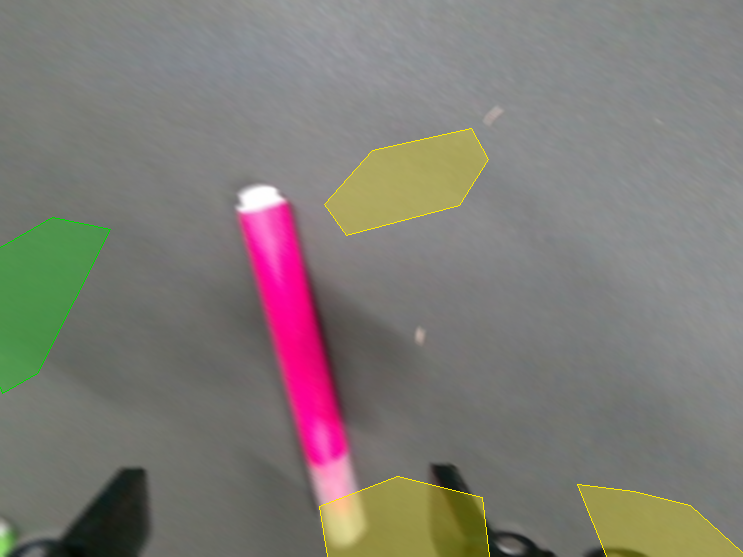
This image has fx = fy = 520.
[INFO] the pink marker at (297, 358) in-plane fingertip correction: 0 cm right, then 4 cm up
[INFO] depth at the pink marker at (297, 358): 17 cm
